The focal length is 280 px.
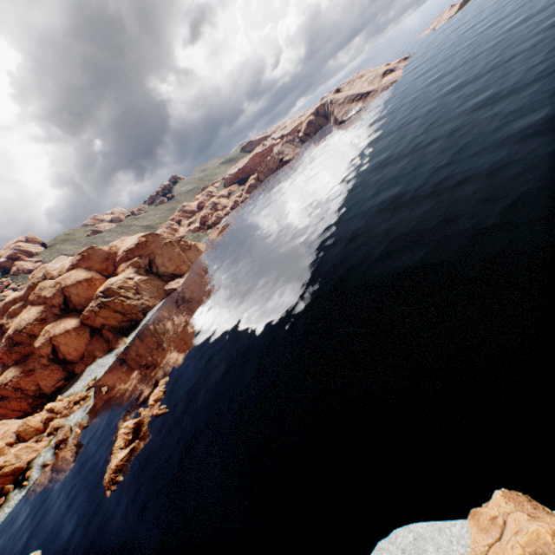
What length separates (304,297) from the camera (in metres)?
42.2

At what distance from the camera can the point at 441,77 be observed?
7900 cm

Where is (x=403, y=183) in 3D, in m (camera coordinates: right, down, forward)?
(22.00, -16.40, 48.38)

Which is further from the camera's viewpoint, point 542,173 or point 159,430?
point 159,430

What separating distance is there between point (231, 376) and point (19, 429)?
194ft

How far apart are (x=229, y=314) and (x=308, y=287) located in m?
18.9

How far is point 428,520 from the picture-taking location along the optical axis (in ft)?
54.4

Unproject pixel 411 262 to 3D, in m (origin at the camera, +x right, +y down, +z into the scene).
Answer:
(15.99, -1.81, 33.12)

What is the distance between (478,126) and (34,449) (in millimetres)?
108255

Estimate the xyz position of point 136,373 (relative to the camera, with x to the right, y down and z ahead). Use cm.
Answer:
(-3177, 2160, 6256)

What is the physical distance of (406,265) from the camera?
109ft

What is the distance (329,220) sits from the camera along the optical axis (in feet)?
186

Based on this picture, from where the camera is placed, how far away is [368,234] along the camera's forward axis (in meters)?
43.7

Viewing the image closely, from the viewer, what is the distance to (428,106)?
68688mm

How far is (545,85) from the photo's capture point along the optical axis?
42.7 metres

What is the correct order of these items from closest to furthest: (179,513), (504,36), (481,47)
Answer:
(179,513) → (504,36) → (481,47)

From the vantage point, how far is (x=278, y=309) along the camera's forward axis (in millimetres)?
44344

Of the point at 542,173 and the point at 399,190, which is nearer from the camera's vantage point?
the point at 542,173

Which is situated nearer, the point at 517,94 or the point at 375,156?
the point at 517,94

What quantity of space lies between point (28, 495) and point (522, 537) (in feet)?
252

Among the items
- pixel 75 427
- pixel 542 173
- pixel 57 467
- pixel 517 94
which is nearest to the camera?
pixel 542 173

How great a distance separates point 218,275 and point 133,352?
102 ft

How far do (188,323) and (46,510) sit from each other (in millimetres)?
37168
